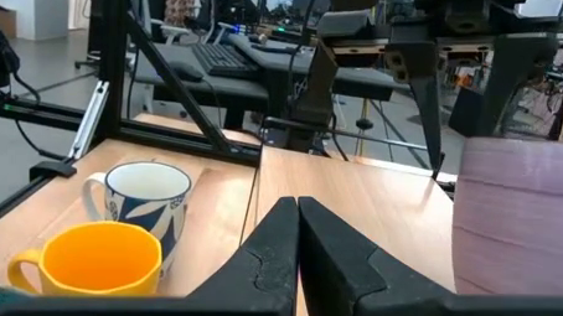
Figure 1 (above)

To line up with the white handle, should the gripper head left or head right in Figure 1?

left

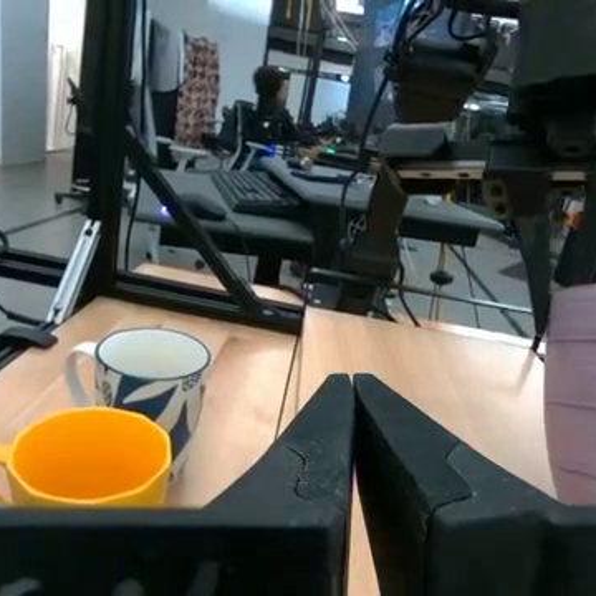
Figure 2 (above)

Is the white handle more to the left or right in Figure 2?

left

